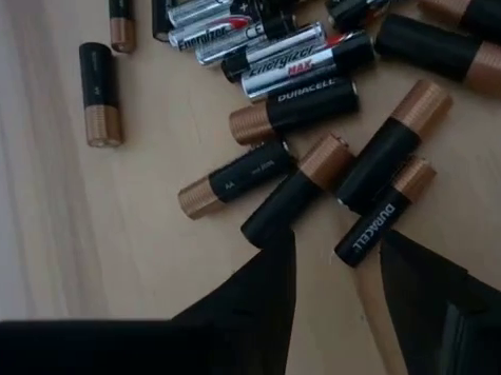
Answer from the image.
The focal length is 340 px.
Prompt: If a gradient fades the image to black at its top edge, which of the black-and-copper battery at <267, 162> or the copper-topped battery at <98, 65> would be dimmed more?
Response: the copper-topped battery

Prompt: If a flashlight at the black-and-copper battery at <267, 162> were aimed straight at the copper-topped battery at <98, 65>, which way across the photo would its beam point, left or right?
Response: left

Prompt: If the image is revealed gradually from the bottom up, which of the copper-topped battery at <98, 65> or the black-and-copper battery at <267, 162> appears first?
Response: the black-and-copper battery

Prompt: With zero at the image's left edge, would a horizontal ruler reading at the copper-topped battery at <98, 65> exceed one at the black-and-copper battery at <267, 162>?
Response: no

